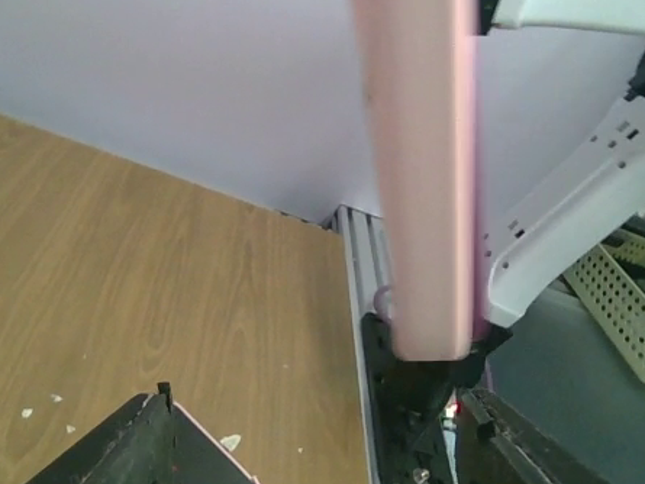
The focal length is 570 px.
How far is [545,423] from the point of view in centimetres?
63.6

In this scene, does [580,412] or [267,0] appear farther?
[580,412]

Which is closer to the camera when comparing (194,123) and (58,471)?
(58,471)

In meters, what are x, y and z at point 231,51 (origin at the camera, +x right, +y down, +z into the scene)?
(-0.105, -0.220, 0.647)

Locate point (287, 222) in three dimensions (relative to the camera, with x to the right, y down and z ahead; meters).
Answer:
(-0.044, -0.025, 0.712)

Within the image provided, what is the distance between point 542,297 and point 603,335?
10.3 cm

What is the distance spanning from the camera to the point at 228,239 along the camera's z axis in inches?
25.01

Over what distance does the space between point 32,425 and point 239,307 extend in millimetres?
219

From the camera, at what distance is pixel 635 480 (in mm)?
631

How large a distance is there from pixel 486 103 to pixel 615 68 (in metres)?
0.159

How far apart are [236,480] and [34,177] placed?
37.0 cm

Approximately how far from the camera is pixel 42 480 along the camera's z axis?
6.5cm

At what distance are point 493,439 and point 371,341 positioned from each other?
0.530 m

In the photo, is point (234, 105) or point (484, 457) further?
point (234, 105)

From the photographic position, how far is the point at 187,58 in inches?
25.51

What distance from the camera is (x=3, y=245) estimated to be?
489 mm

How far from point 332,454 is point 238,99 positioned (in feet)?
1.376

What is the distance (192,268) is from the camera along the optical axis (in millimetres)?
575

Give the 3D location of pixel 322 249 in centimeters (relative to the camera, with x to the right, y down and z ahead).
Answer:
(0.0, 0.9, 70.2)

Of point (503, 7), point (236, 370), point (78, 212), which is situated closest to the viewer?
point (503, 7)

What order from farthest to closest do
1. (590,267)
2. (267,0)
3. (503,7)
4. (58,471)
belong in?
(590,267) → (267,0) → (503,7) → (58,471)

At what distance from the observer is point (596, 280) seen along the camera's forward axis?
0.871 m

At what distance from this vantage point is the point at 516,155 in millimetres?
756
